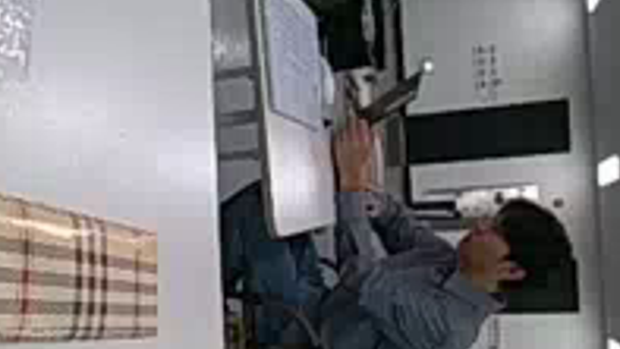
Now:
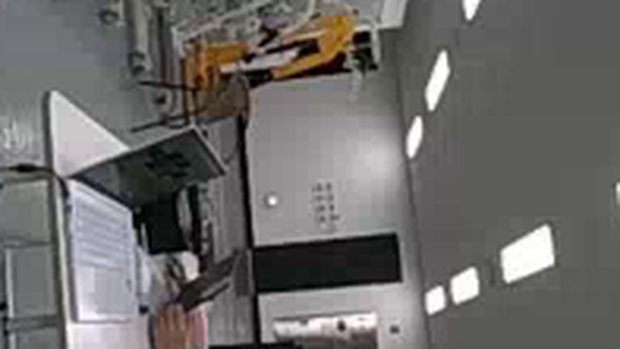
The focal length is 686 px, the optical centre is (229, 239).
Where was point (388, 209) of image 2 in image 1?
[559, 72]
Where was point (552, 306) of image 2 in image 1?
out of view
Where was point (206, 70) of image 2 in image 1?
out of view
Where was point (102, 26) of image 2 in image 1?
out of view
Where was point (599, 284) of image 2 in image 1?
out of view
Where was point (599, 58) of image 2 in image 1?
out of view
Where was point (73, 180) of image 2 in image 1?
out of view
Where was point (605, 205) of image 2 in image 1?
out of view
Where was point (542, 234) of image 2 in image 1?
out of view
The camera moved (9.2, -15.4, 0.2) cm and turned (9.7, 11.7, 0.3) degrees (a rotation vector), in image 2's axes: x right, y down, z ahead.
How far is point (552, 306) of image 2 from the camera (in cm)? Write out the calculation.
Match in image 1: out of view, so can't triangulate
Estimated depth ≈ 434.5 cm
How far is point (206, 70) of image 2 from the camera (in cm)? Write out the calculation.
Match in image 1: out of view, so can't triangulate
Estimated depth ≈ 639.8 cm
